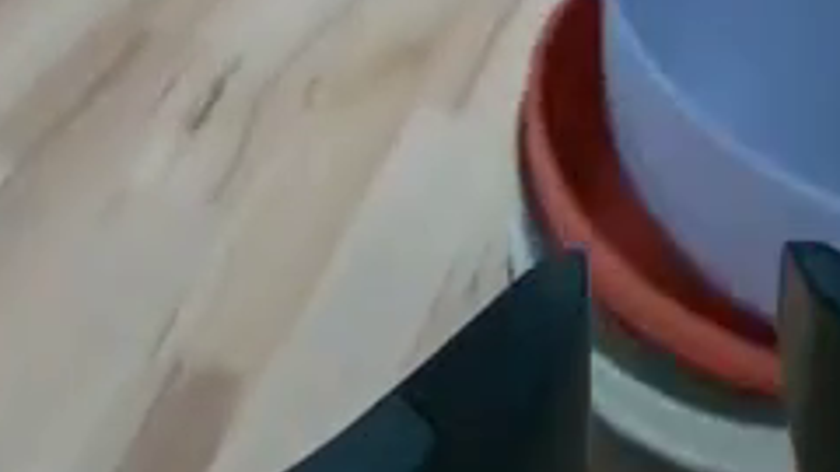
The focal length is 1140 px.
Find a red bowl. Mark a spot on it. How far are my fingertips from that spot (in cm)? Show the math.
Where the fingertips would meet: at (678, 297), depth ≈ 11.0 cm
Red bowl: at (659, 298), depth ≈ 25.5 cm
Forward = object depth - fingertip depth = 25.5 - 11.0 = 14.5 cm
Right of the fingertips ≈ 0.9 cm
Down from the fingertips ≈ 2.6 cm
Straight-line distance = sqrt(forward^2 + right^2 + down^2) = sqrt(14.5^2 + 0.9^2 + 2.6^2) = 14.8 cm
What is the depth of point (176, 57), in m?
0.497
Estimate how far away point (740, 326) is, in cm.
25.5
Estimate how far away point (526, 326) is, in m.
0.085
